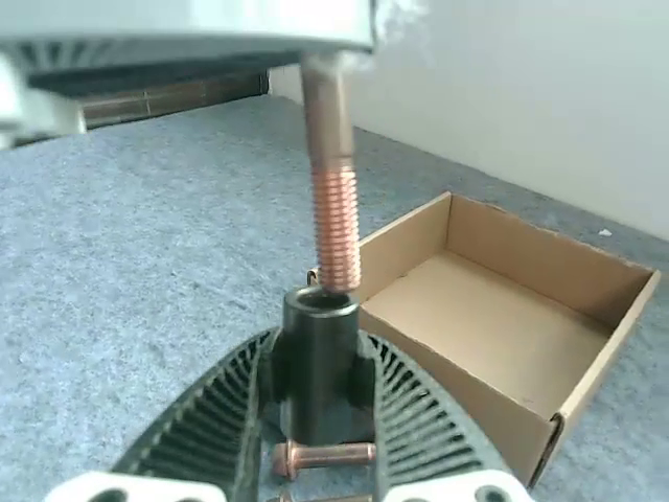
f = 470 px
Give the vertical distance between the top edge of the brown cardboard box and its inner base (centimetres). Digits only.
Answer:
5.2
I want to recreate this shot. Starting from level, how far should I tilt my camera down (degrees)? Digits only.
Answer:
33
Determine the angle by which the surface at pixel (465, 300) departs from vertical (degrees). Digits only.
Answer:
89
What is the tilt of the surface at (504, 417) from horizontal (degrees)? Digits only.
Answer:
89
